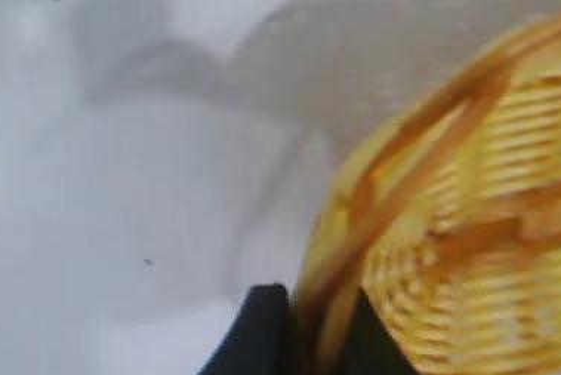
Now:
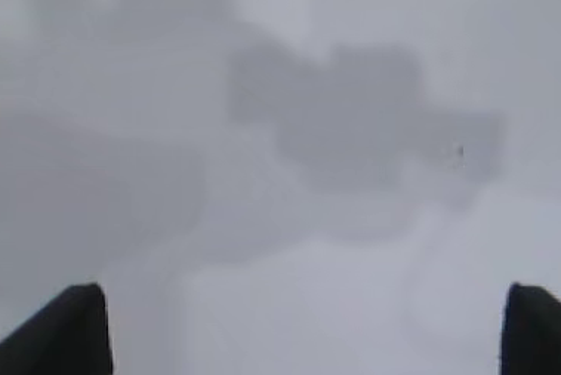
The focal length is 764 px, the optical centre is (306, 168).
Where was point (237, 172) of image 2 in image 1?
out of view
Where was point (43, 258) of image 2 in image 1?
out of view
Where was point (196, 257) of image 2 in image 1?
out of view
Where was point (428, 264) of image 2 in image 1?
out of view
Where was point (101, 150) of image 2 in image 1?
out of view
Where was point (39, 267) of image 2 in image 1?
out of view
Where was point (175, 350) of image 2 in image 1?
out of view
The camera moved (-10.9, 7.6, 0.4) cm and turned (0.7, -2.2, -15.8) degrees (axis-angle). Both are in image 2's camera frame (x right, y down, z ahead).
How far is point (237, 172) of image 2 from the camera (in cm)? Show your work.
Same point in image 1: out of view, so can't triangulate
Depth by eye ≈ 20.9 cm
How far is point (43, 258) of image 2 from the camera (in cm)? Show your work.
Same point in image 1: out of view, so can't triangulate
Depth by eye ≈ 21.4 cm
